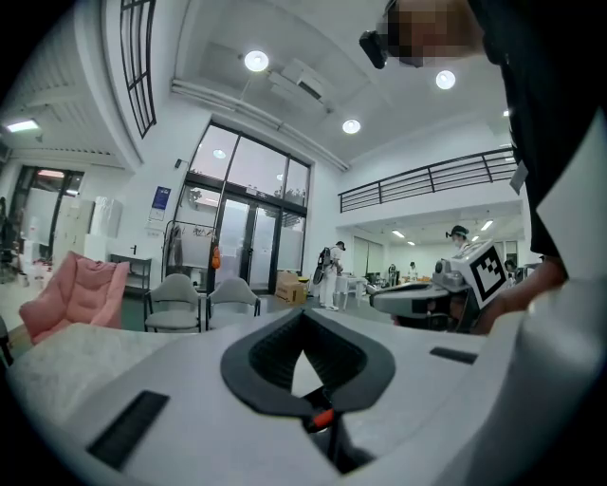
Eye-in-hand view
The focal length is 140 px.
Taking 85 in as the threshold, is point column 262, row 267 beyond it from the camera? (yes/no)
yes
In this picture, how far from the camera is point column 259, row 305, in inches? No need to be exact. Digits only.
53
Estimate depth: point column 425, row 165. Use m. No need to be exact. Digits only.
2.93
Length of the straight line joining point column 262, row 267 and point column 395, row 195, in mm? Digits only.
4220
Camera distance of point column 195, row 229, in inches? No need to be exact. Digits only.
100
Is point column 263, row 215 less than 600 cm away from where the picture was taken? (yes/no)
yes
